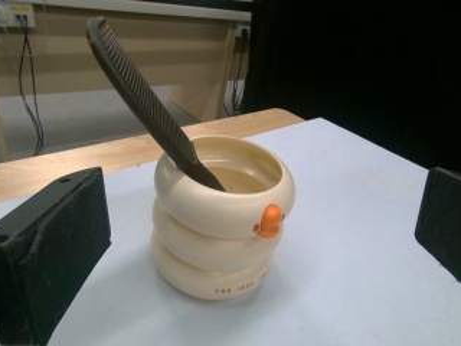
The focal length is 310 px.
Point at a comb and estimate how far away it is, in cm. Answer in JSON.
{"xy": [130, 82], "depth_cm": 16.8}
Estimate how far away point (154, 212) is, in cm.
23.3
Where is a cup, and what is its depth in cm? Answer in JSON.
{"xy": [219, 227], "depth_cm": 19.5}
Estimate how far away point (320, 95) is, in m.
1.35
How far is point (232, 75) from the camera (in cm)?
190.8
